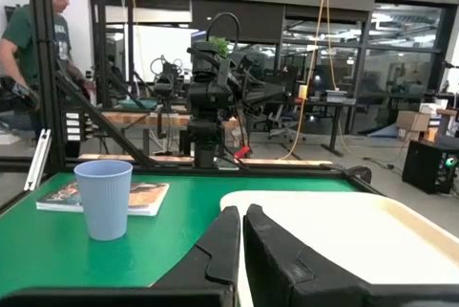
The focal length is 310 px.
Must the end effector translate rightward to align with the cup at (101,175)? Return a boolean. -> False
What's the forward offset of the cup from the fingertips along the tool axis? -> 34.9 cm.
